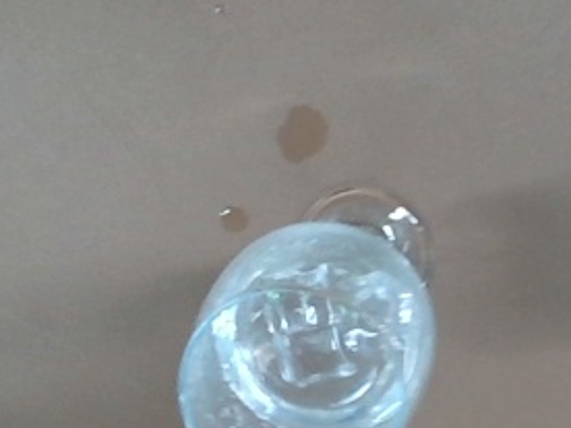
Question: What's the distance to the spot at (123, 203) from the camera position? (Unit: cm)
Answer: 42.7

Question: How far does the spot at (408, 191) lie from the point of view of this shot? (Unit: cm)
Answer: 39.8

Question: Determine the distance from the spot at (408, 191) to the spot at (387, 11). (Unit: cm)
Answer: 8.5

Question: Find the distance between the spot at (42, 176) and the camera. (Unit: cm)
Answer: 43.4

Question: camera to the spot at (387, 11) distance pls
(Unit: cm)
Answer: 38.8

